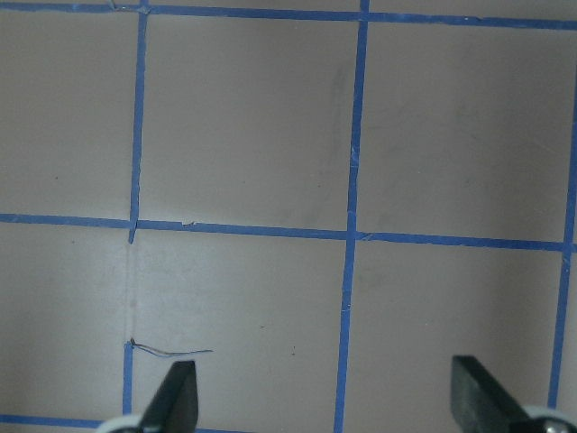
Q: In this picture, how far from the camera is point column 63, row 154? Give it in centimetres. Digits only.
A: 47.6
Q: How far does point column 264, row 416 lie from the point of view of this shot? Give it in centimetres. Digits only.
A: 48.3
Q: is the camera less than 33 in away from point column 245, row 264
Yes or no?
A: yes
